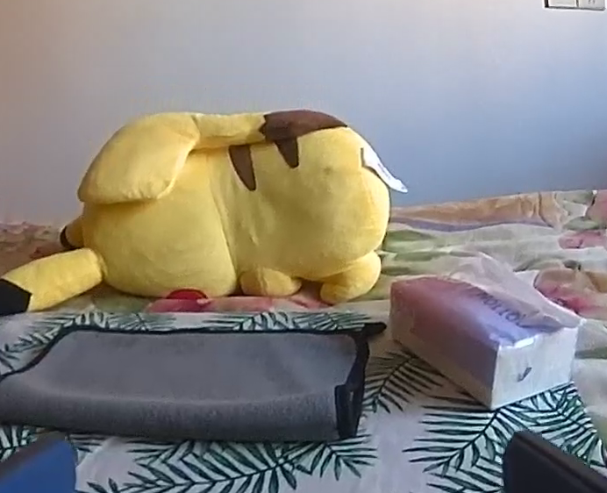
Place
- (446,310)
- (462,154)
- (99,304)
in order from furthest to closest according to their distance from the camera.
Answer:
(462,154)
(99,304)
(446,310)

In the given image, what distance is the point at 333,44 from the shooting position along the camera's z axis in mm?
1691

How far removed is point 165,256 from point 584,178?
135.0cm

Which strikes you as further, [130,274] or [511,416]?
[130,274]

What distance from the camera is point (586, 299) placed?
2.283 ft

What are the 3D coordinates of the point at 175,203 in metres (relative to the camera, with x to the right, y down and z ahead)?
(-0.149, -0.051, 0.752)

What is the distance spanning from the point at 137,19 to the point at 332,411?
159.0 centimetres

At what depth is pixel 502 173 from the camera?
172.6cm

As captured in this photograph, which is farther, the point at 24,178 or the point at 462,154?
the point at 24,178

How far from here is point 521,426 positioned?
1.449 ft

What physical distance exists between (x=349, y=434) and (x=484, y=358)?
116 mm

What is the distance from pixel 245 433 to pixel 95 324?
0.292 m

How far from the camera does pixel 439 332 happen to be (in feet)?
1.710

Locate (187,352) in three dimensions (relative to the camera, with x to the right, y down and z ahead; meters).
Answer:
(-0.104, 0.094, 0.573)

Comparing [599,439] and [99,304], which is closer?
[599,439]

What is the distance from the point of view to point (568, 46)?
1.595m

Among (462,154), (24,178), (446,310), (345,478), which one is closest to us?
(345,478)

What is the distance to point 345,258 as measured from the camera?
0.757m

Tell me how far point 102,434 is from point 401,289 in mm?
282

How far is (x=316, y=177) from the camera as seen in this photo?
2.439 feet

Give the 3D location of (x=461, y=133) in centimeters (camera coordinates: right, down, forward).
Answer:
(42.9, -30.8, 171.4)

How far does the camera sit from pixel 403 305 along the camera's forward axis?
1.858ft

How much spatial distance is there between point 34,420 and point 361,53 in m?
1.438
